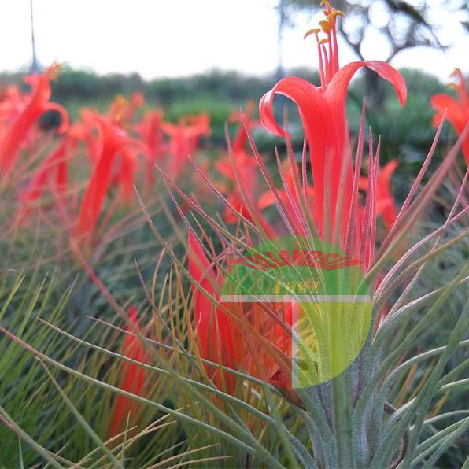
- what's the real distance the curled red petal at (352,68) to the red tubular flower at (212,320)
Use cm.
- 6.4 centimeters
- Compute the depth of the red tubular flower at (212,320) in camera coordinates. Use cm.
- 21.3 centimeters
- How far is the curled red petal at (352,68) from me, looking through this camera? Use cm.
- 19.5 centimeters
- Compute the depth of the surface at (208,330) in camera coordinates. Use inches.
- 8.9 inches
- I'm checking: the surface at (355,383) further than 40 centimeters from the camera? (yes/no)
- No
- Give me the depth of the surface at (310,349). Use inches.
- 7.5 inches
